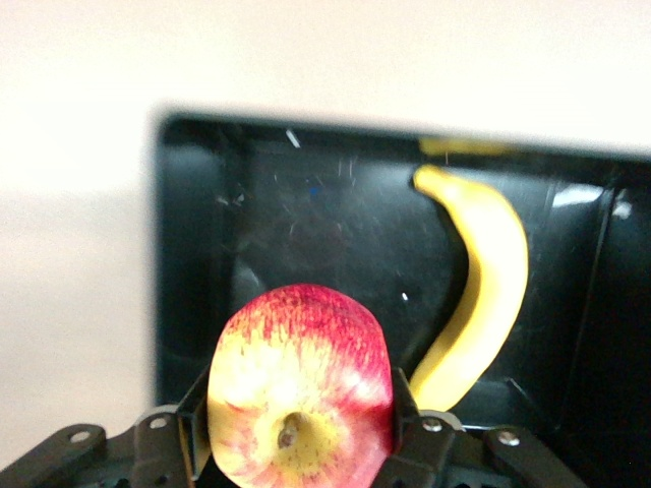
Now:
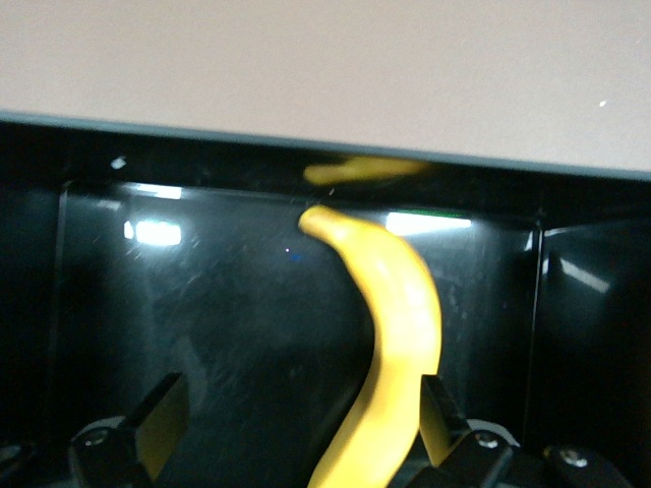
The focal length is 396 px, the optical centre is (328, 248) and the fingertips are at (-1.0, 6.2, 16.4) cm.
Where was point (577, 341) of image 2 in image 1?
[631, 276]
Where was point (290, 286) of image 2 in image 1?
[401, 230]
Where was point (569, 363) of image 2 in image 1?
[624, 296]
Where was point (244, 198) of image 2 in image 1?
[367, 159]
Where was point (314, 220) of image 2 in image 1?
[426, 180]
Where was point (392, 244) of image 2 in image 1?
[493, 203]
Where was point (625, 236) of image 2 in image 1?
out of view
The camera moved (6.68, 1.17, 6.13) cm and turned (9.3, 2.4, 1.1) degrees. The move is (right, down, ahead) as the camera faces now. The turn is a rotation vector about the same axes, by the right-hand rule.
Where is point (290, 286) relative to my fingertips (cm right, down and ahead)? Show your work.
Same point in image 1: (401, 230)
Lens distortion: small
With the camera's turn undone = (401, 230) rotated by (-9.3, -2.4, -1.1) degrees = (385, 293)
Parallax in x = 385 - 290 = 95 px
Pixels from centre = 385 - 328 = 57 px
Depth = (focal length · move right - pixels from centre · move ahead) / parallax = (396 · 6.68 - 57 · 6.13) / 95 = (2645.28 - 349.41) / 95 = 2295.87 / 95 = 24.2 cm
Right of the camera = (x - centre x) · depth / focal length = (290 - 328) · 24.2 / 396 = -2.3 cm
Down from the camera = (y - centre y) · depth / focal length = (286 - 248) · 24.2 / 396 = 2.3 cm
Offset = (right, down, depth) - fingertips = (-2.3, 2.3, 24.2) - (-1.0, 6.2, 16.4) = (-1.3, -3.9, 7.8) cm
Would the fingertips close on that exact spot? no
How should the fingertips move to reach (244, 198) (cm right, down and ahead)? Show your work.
Same point in image 1: (367, 159)
Lens distortion: small
With the camera's turn undone = (367, 159) rotated by (-9.3, -2.4, -1.1) degrees = (349, 224)
Parallax in x = 349 - 244 = 105 px
Pixels from centre = 349 - 328 = 21 px
Depth = (focal length · move right - pixels from centre · move ahead) / parallax = (396 · 6.68 - 21 · 6.13) / 105 = (2645.28 - 128.73) / 105 = 2516.55 / 105 = 24.0 cm
Right of the camera = (x - centre x) · depth / focal length = (244 - 328) · 24.0 / 396 = -5.1 cm
Down from the camera = (y - centre y) · depth / focal length = (198 - 248) · 24.0 / 396 = -3.0 cm
Offset = (right, down, depth) - fingertips = (-5.1, -3.0, 24.0) - (-1.0, 6.2, 16.4) = (-4.1, -9.2, 7.6) cm
Would the fingertips close on that exact spot? no
